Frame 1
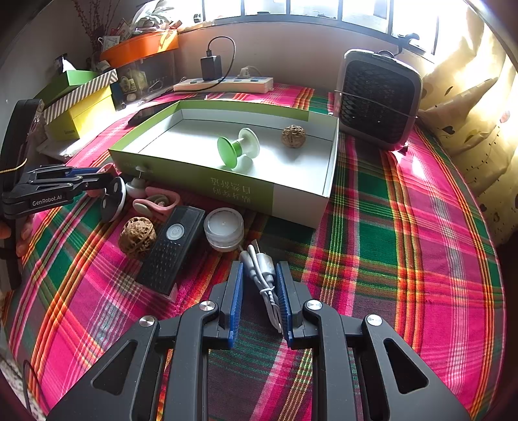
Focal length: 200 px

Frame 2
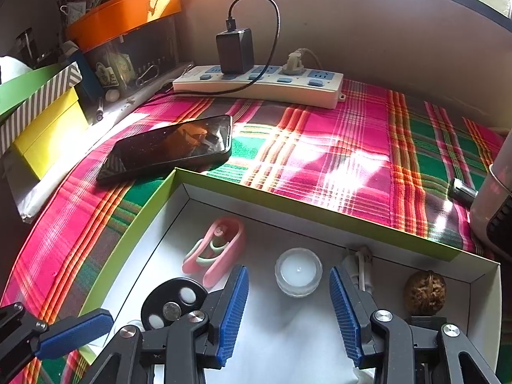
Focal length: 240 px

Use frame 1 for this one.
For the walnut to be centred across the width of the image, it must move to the right.
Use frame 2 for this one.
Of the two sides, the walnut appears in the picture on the right.
